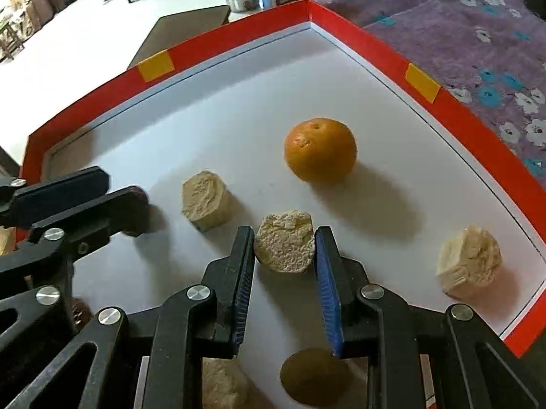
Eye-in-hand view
In comparison with the orange at (320, 148), is the pale fruit chunk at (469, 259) positioned left or right in the photo? Right
Considering only the image's vertical axis, to reach the pale fruit chunk, which way does the orange at (320, 148) need to move? Down
Would the orange at (320, 148) turn out too wide for fingers spreading to 1.9 inches? Yes or no? No
